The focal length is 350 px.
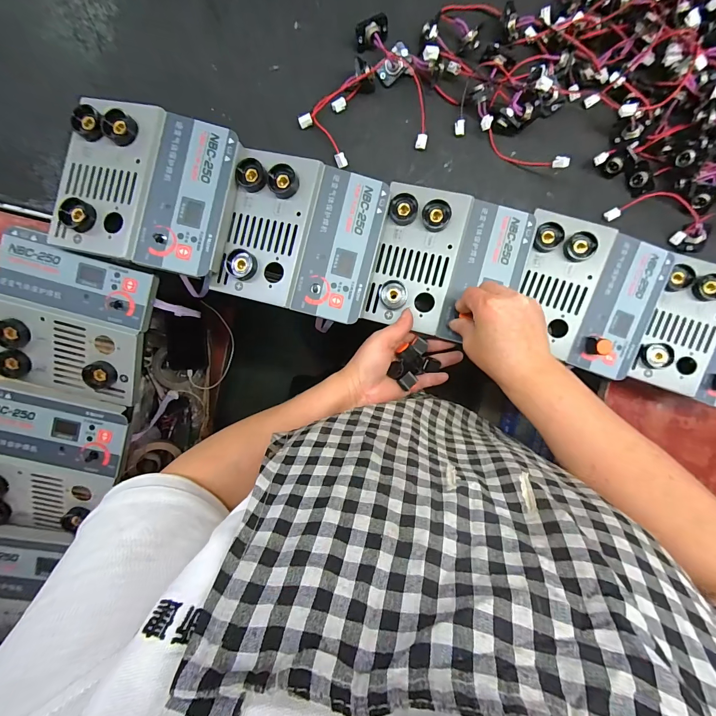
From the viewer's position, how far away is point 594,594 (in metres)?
0.150

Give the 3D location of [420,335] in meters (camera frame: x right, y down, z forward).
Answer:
(0.070, -0.025, 0.389)

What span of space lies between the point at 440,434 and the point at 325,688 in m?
0.187

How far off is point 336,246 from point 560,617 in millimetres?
338

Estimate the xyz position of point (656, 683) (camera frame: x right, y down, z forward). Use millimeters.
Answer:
(104, 114, 121)

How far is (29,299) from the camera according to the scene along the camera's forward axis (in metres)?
0.358

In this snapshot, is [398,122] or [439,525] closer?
[439,525]

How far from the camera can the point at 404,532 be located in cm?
17.6

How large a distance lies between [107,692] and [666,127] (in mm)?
675

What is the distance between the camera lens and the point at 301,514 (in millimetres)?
180

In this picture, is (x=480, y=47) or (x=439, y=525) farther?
(x=480, y=47)

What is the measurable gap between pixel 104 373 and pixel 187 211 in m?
0.200

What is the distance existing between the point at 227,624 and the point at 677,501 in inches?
10.99

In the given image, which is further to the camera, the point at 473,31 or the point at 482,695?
the point at 473,31

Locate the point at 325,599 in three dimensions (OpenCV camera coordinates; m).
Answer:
(-0.014, 0.102, 0.146)

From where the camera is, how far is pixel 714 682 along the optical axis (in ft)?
0.437

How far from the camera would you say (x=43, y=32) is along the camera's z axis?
37.5 centimetres

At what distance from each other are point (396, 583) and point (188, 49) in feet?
1.732

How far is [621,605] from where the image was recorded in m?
0.143

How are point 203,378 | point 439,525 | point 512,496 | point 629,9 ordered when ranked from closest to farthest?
1. point 439,525
2. point 512,496
3. point 629,9
4. point 203,378

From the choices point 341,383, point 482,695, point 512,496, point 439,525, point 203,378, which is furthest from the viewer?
point 203,378

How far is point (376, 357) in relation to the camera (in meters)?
0.352

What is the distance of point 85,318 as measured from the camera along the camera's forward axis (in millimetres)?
366
